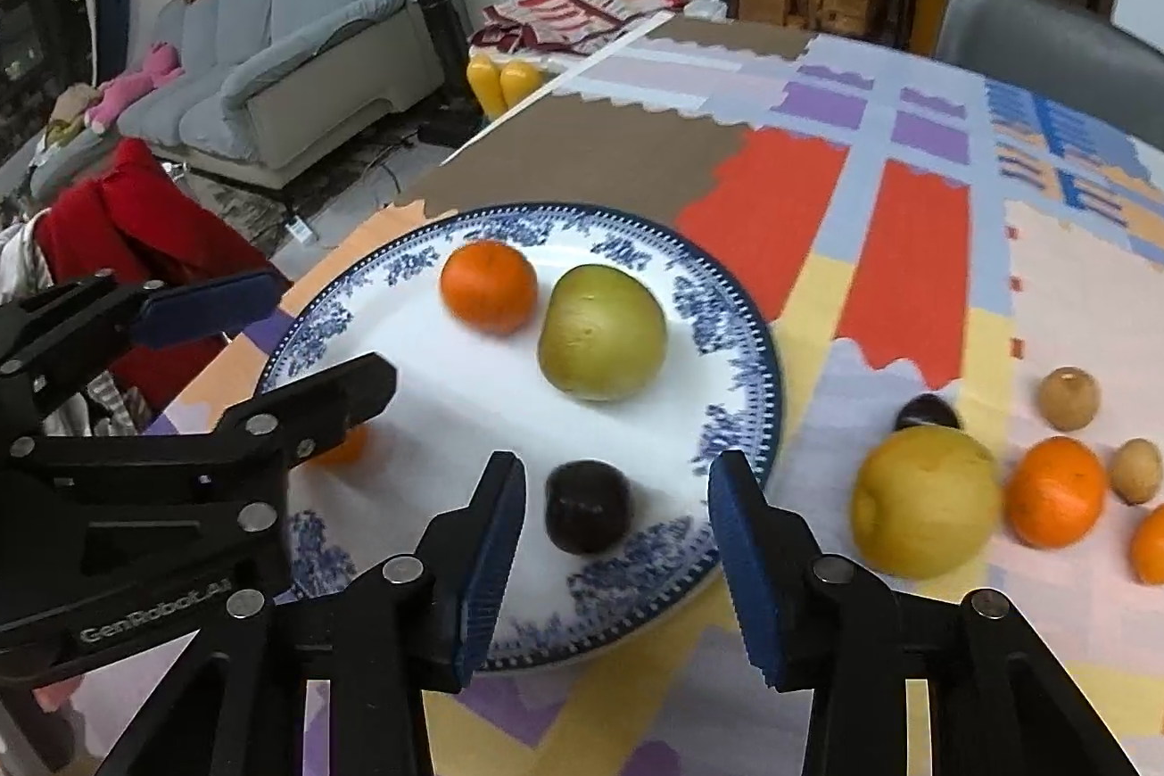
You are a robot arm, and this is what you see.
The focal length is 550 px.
distance the dark plum at 589,504 and the yellow apple at 925,499
In m, please. Roughly is fine. Answer: 0.09
Which has the larger depth value, the blue-and-white plate or the green apple at 601,344? Answer: blue-and-white plate
Between the sofa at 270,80 and the green apple at 601,344, how far is it, in m? Roughly is fine. Answer: 1.64
Determine whether the dark plum is narrower than 0.01 m. Answer: no
